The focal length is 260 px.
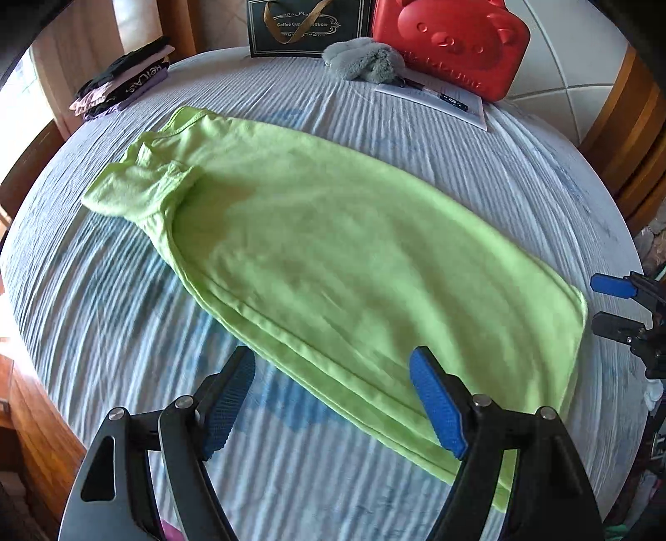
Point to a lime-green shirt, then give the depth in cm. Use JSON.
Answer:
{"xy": [316, 258], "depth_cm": 18.2}

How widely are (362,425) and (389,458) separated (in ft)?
0.099

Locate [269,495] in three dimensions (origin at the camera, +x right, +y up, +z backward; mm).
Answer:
(-38, -134, -117)

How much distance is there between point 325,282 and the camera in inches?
6.85

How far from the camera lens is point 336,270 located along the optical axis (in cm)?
17.9

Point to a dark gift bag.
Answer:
(303, 25)

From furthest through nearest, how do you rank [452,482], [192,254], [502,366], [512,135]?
[512,135]
[192,254]
[502,366]
[452,482]

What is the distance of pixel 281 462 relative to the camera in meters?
0.128

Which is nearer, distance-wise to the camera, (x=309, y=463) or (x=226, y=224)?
(x=309, y=463)

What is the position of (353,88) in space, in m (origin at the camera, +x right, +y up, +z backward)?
(0.038, 0.316, -0.326)

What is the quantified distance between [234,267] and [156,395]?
112 millimetres

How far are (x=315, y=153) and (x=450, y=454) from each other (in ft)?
0.897

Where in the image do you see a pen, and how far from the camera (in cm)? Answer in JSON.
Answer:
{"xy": [453, 102], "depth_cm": 31.2}

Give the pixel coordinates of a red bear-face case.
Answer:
[450, 42]

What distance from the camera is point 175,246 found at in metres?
0.171

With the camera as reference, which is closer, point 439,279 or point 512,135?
point 439,279

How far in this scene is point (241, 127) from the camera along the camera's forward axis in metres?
0.244

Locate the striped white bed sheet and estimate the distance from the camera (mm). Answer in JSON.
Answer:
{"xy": [124, 333], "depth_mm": 154}

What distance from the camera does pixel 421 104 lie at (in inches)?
12.43

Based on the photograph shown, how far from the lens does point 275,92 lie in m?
0.315

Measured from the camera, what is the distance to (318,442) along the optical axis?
135 millimetres

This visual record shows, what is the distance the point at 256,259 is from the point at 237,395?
4.27 inches
